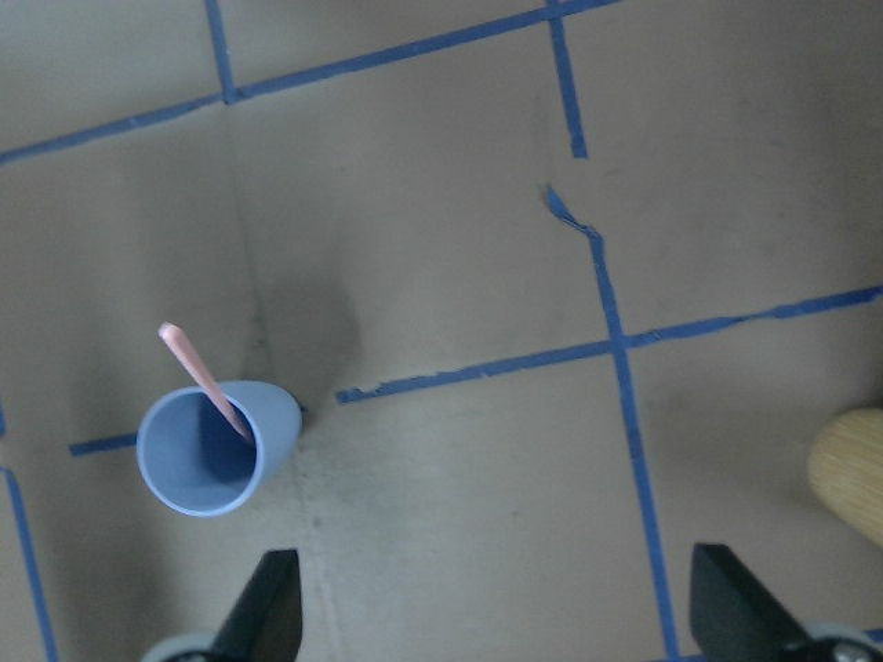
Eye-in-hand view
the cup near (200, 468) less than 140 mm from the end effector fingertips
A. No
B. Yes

A.

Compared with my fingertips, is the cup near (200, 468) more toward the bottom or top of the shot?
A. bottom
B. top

B.

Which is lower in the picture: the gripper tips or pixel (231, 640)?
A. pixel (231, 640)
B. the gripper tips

A.

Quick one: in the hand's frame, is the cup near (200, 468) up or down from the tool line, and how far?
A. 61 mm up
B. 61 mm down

B.

